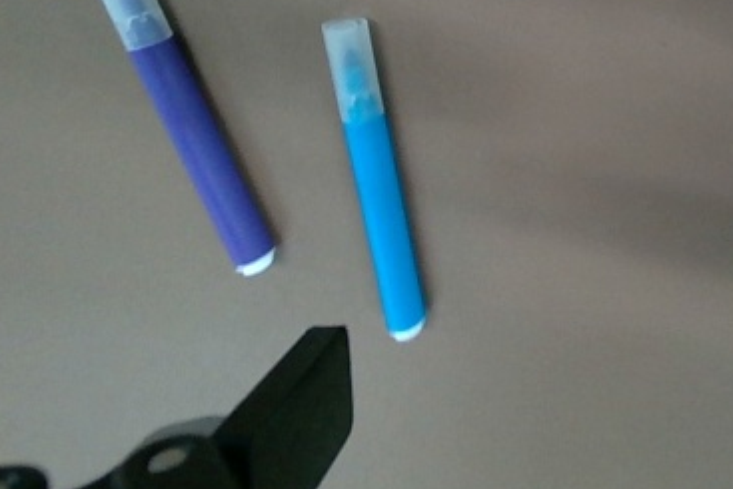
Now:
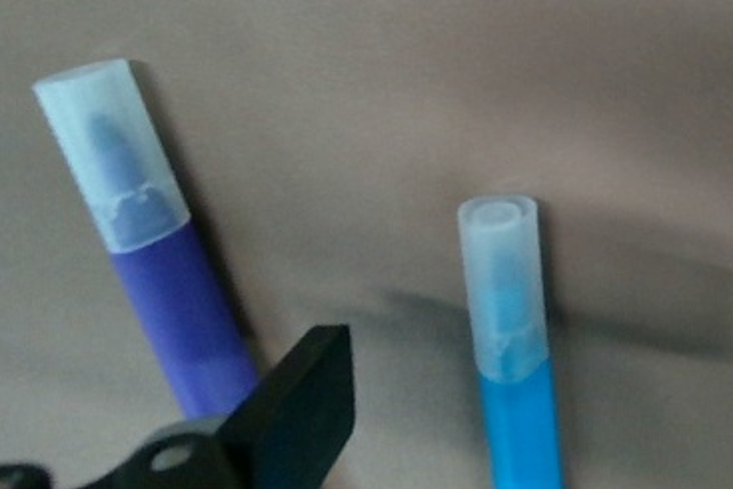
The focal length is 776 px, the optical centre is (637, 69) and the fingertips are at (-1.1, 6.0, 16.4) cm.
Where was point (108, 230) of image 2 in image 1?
[125, 37]
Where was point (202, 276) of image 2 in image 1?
[182, 69]
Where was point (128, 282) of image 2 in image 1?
[137, 66]
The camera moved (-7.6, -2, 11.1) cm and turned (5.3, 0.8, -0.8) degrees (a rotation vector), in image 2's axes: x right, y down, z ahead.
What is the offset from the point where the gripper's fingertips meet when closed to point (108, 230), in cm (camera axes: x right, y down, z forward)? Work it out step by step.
Match in image 1: (125, 37)
Lens distortion: small
With the camera's turn undone = (125, 37) rotated by (-5.3, -0.8, 0.8) degrees = (109, 102)
Parallax in y = 102 - 230 = -128 px
Pixels from centre = 102 - 69 = 33 px
Depth = (focal length * move down - pixels from centre * move ahead) / parallax = (776 * (-2) - 33 * 11.1) / (-128) = (-1552 - 366.3) / (-128) = -1918.3 / (-128) = 15.0 cm
Right of the camera: about -10.4 cm
Down from the camera: about 3.2 cm
Offset = (right, down, depth) - fingertips = (-10.4, 3.2, 15.0) - (-1.1, 6.0, 16.4) = (-9.3, -2.8, -1.4) cm
Between the fingers? no
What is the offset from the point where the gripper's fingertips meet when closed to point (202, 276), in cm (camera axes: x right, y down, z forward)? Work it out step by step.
Match in image 1: (182, 69)
Lens distortion: small
With the camera's turn undone = (182, 69) rotated by (-5.3, -0.8, 0.8) degrees = (165, 135)
Parallax in y = 135 - 276 = -141 px
Pixels from centre = 135 - 69 = 66 px
Depth = (focal length * move down - pixels from centre * move ahead) / parallax = (776 * (-2) - 66 * 11.1) / (-141) = (-1552 - 732.6) / (-141) = -2284.6 / (-141) = 16.2 cm
Right of the camera = (x - centre x) * depth / focal length = (202 - 637) * 16.2 / 776 = -9.1 cm
Down from the camera = (y - centre y) * depth / focal length = (276 - 69) * 16.2 / 776 = 4.3 cm
Offset = (right, down, depth) - fingertips = (-9.1, 4.3, 16.2) - (-1.1, 6.0, 16.4) = (-8.0, -1.7, -0.2) cm
Between the fingers? no
